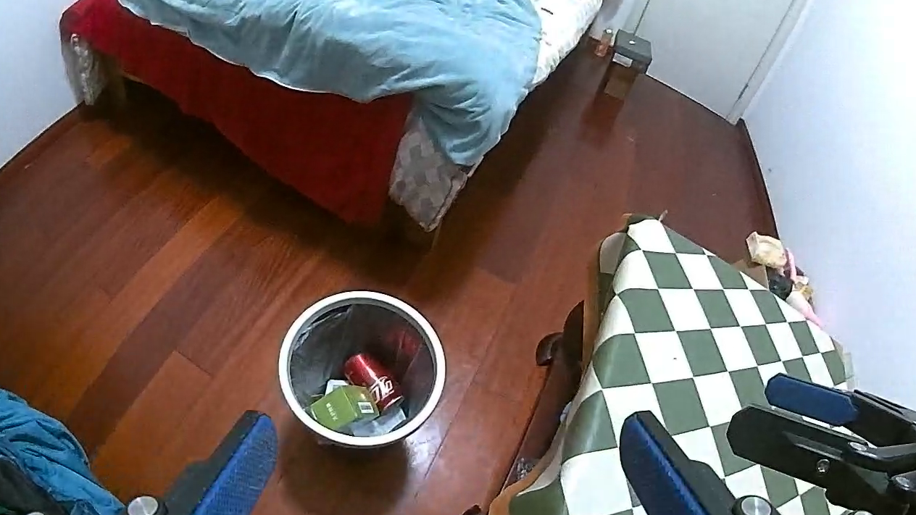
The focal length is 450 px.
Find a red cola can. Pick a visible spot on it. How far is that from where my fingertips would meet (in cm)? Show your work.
Where the fingertips would meet: pixel (445, 403), depth ≈ 13.1 cm
Red cola can: pixel (363, 369), depth ≈ 74.6 cm
Ahead = object depth - fingertip depth = 74.6 - 13.1 = 61.5 cm
Right of the fingertips ≈ -14.1 cm
Down from the fingertips ≈ 10.6 cm
Total distance = √(ahead² + right² + down²) = √(61.5² + (-14.1)² + 10.6²) = 64.0 cm
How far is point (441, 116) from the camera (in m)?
0.74
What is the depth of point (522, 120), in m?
1.59
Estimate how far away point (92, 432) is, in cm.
66.6
